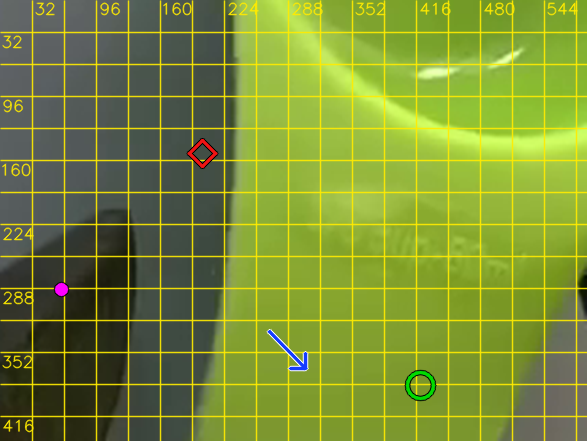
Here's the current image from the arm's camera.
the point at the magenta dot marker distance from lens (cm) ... 8
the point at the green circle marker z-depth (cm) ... 11
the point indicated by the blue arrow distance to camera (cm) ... 10
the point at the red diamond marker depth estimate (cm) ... 14
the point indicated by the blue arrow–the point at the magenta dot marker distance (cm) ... 3
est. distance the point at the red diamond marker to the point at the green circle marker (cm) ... 5
